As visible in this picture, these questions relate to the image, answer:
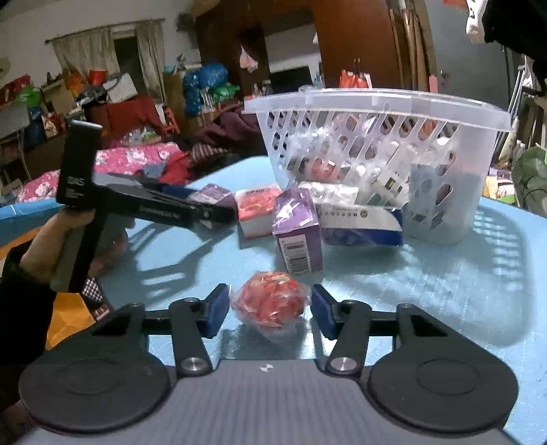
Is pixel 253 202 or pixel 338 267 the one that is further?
pixel 253 202

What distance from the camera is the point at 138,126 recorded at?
2.683 m

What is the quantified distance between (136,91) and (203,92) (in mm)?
909

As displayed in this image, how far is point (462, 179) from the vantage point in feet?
0.522

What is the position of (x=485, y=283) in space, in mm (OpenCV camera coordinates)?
(174, 44, 148)

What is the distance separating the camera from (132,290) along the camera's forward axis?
21.3 centimetres

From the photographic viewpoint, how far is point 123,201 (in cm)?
19.0

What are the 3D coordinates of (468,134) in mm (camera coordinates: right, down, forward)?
(143, -68, 134)

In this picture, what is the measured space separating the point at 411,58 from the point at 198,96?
258.3 centimetres

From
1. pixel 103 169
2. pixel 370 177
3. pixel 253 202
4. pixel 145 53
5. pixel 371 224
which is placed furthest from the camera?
pixel 145 53

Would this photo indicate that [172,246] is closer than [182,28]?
Yes

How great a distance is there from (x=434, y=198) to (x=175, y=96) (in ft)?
12.565

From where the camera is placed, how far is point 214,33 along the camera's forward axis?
265.8cm

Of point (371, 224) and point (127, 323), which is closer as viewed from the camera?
point (127, 323)

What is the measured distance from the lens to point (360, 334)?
0.071 m

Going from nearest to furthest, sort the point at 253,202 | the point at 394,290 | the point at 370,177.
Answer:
the point at 394,290 → the point at 370,177 → the point at 253,202

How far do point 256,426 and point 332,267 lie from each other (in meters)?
0.175

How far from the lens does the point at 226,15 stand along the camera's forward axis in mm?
2389

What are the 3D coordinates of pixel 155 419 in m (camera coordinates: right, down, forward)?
(-0.024, 0.039, 0.038)

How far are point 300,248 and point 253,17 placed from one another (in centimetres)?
322.8

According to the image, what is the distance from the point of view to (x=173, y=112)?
3284mm

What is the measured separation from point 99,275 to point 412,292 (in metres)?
0.308

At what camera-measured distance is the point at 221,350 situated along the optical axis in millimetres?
152
